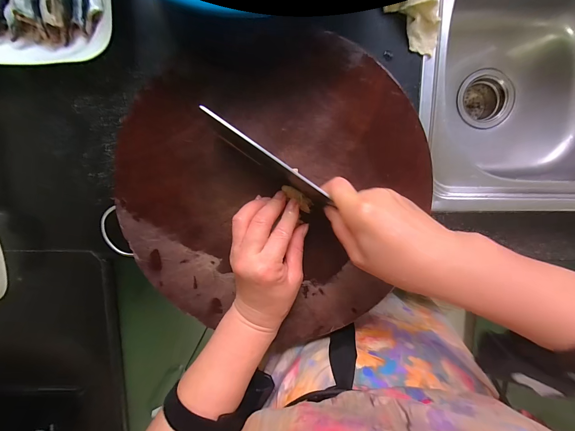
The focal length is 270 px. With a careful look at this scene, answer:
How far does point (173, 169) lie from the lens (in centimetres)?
31.5

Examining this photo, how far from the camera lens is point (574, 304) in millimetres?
182

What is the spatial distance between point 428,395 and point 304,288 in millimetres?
157

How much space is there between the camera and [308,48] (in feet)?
0.990

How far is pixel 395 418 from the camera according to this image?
7.58 inches

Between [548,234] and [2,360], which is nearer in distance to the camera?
[548,234]

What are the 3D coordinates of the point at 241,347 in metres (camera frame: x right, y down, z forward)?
(-0.047, 0.135, 0.281)

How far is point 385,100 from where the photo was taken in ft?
1.007

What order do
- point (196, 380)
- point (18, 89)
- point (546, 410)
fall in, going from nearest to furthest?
point (196, 380), point (18, 89), point (546, 410)

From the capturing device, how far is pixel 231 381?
0.275 m

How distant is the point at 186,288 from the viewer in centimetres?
33.6

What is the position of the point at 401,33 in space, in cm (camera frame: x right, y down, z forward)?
(13.8, -21.9, 33.0)

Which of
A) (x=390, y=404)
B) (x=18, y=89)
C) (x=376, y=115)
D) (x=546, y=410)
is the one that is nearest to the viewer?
(x=390, y=404)

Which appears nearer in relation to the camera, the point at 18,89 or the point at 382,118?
the point at 382,118

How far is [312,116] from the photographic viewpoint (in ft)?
1.023

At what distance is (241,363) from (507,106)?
642 mm

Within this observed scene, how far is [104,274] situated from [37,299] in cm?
43.7

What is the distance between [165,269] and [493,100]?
0.676 m

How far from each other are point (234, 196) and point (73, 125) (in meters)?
0.223

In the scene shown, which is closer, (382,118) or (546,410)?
(382,118)

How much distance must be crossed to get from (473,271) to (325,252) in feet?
0.530

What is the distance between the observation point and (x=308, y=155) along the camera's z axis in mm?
316

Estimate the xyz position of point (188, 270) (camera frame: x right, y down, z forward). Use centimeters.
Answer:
(-12.0, 6.6, 33.3)
